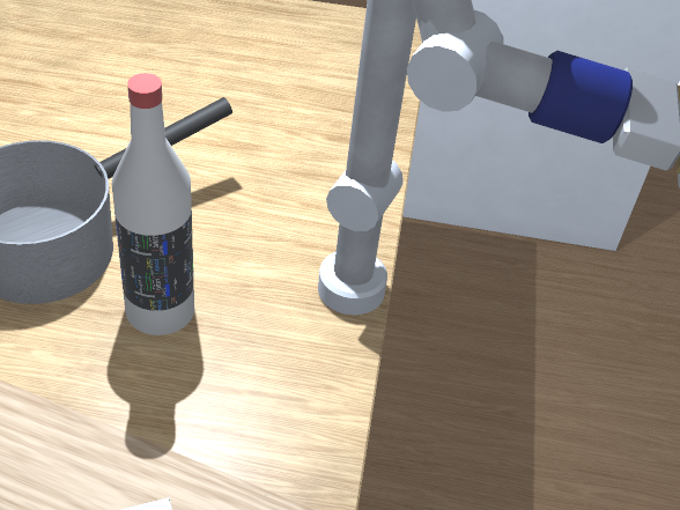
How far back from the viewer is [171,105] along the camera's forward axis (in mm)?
1321

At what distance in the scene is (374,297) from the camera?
42.09 inches

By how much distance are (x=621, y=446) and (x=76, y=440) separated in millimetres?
1460

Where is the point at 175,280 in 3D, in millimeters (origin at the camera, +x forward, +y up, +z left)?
(988, -26, 168)

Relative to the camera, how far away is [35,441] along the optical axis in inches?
36.66

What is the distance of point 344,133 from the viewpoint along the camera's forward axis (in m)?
1.31

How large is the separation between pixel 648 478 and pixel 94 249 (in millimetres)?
1427

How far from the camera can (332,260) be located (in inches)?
42.93

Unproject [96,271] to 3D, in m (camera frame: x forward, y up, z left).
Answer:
(1.076, -0.018, 0.272)

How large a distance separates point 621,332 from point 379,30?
1.66m

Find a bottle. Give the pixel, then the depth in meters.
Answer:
[153, 219], 0.917 meters

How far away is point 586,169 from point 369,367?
4.815 ft

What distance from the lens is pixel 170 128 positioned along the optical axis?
3.640ft

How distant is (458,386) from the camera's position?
217.5 cm

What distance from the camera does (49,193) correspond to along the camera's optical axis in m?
1.15

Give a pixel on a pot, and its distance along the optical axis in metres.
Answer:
(44, 208), 1.153 metres

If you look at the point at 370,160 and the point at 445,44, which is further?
the point at 370,160
